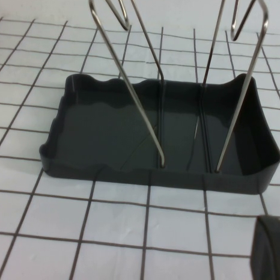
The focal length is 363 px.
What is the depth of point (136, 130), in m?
0.368
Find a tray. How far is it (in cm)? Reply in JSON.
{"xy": [95, 120], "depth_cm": 37.6}
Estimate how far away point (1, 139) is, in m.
0.351
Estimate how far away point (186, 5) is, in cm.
52.4
